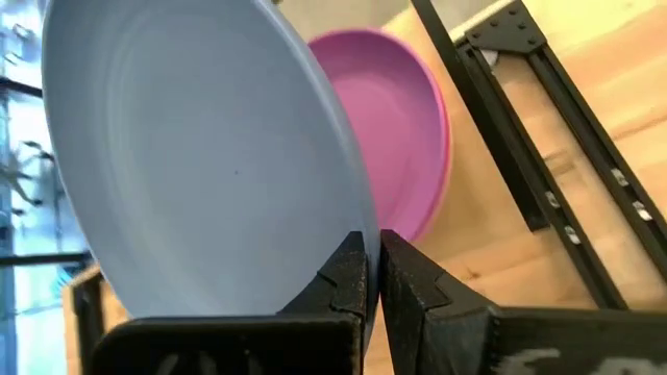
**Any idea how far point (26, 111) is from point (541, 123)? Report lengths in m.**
That's roughly 4.211m.

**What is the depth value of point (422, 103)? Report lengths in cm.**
Point (422, 103) sits about 24.0cm away.

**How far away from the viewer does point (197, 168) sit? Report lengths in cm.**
Point (197, 168) sits about 16.5cm away.

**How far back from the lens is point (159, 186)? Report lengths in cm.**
That's 18.1cm.

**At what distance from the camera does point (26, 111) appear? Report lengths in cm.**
Its depth is about 310.7cm.

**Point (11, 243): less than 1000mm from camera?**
No

